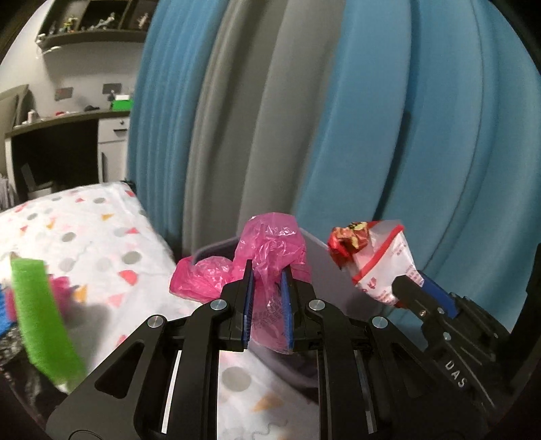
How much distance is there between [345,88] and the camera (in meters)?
0.264

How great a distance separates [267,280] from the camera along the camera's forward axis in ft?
0.372

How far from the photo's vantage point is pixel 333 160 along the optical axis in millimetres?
315

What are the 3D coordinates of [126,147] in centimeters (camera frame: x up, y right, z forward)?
(42.2, -88.3, 101.5)

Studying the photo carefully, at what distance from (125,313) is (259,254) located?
0.186m

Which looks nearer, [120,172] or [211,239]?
[211,239]

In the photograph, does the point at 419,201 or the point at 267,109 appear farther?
the point at 267,109

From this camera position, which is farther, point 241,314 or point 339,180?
point 339,180

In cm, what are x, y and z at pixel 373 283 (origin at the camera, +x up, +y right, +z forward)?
(-5.1, 7.9, 13.5)

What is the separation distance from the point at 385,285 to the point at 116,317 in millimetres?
267

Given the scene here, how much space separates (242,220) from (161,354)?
1.267 feet

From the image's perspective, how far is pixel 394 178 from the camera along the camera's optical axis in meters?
0.280

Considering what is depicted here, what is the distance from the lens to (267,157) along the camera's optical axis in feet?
1.200

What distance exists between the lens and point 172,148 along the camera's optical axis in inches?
19.76

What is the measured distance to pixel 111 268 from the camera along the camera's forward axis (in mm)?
219

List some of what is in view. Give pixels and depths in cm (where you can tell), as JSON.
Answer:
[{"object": "white spotted cover", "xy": [94, 237], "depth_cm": 25.3}, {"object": "crumpled pink plastic bag", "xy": [270, 247], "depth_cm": 12.7}, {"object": "grey bin", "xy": [321, 267], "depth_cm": 36.0}, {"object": "green strip", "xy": [43, 315]}, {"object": "wrapper", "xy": [375, 257], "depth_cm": 13.8}]

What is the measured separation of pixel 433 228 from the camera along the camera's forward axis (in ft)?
0.748

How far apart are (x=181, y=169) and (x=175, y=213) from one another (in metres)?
0.136
